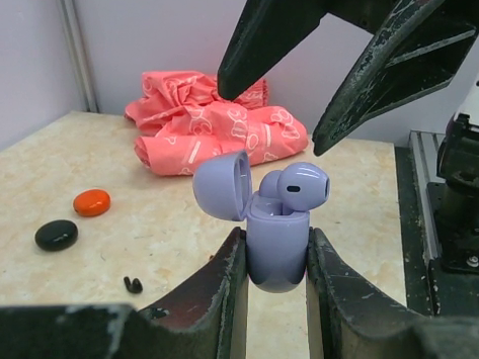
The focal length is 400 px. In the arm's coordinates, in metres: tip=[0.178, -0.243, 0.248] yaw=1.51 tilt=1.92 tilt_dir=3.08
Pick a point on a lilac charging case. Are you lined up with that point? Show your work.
Lilac charging case: at (276, 235)
Spot straight below the gripper: (279, 238)
Gap right in the picture ≈ -0.001 m
Gap up in the picture ≈ -0.024 m
Picture right, in the arm's axes = (cos(yaw), sin(yaw)) = (cos(1.51), sin(1.51)) = (0.061, 0.998)
Picture up, in the arm's axes = (-sin(yaw), cos(yaw)) = (-0.998, 0.061)
Move = gap right * picture right + gap up * picture up = -0.001 * (0.061, 0.998) + (-0.024) * (-0.998, 0.061) = (0.024, -0.002) m
New position = tip + move = (0.178, -0.243) + (0.024, -0.002) = (0.202, -0.245) m
Distance to move = sqrt(0.024^2 + (-0.002)^2) = 0.024 m
Lined up (within 0.02 m)? 0.024 >= 0.02, so no
